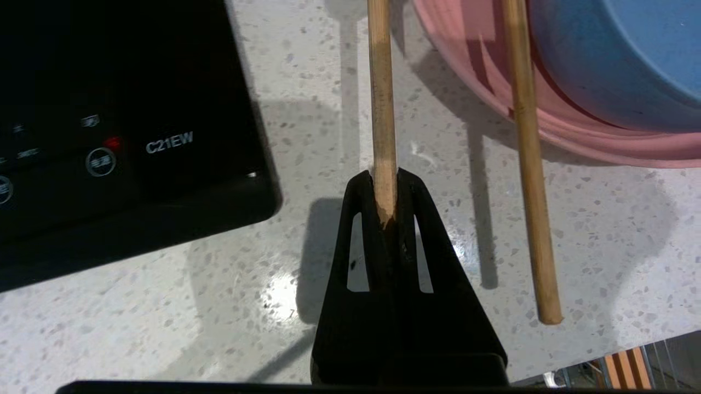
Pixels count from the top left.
<question>Where along the depth axis is the pink plate at 569,139, counting from the camera? I need it in mm. Answer in a sentence.</question>
<answer>In camera coordinates, the pink plate at 569,139 has a depth of 143 millimetres.</answer>
<question>the depth at pixel 489,62? I need it in mm. Answer in a sentence.</question>
<answer>The camera sees pixel 489,62 at a depth of 158 millimetres.</answer>
<question>So how far away from us is pixel 560,127 in this picture? I need it in mm. Answer in a sentence.</question>
<answer>In camera coordinates, pixel 560,127 has a depth of 148 millimetres.</answer>
<question>Does the gap between the lens and pixel 67,145 exceed 80 millimetres?</question>
<answer>yes</answer>
<question>From where this photo was taken, how far away is pixel 448,177? I need it in mm. Answer in a sentence.</question>
<answer>The z-distance from the camera to pixel 448,177 is 159 millimetres.</answer>
